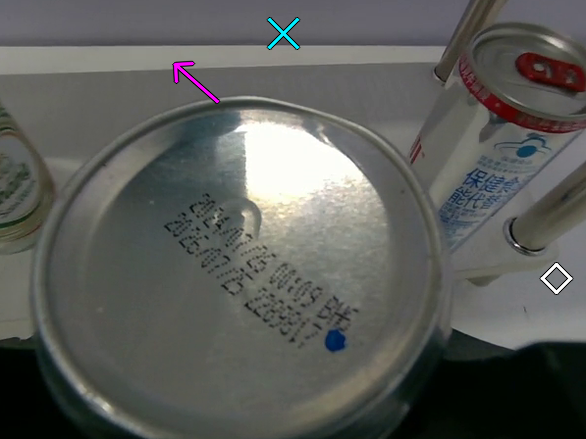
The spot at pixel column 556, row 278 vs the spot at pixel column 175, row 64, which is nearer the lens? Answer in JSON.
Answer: {"estimate": "spot at pixel column 556, row 278"}
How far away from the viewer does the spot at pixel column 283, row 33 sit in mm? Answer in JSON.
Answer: {"estimate_mm": 436}
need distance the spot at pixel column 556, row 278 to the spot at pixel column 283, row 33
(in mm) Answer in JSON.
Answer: {"estimate_mm": 368}
